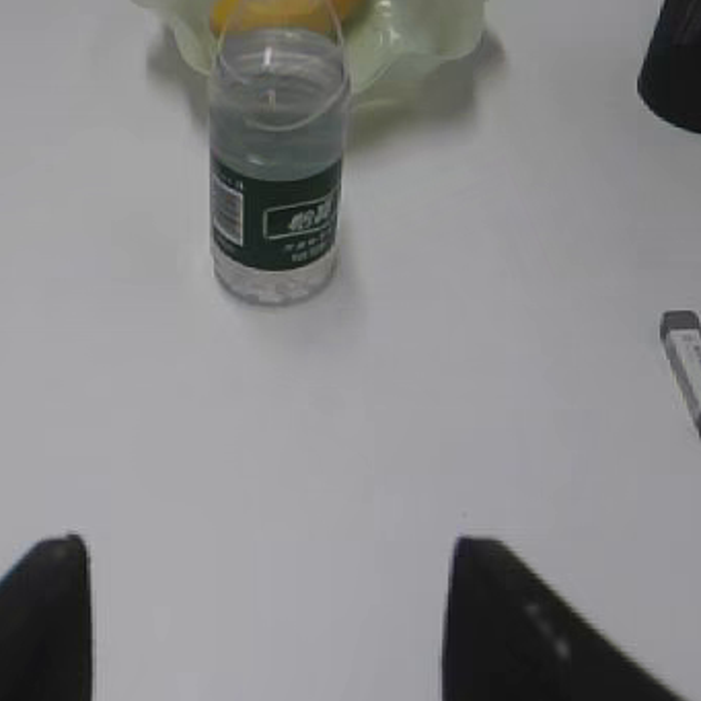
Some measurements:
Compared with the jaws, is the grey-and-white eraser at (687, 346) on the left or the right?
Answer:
right
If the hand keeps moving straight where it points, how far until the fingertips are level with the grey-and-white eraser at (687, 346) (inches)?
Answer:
12.5 in
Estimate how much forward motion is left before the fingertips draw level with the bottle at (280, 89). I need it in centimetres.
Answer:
30.6 cm
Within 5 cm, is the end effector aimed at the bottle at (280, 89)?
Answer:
yes
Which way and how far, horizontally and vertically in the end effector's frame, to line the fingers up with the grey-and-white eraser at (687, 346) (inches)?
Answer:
right 7.5 in, down 3.4 in
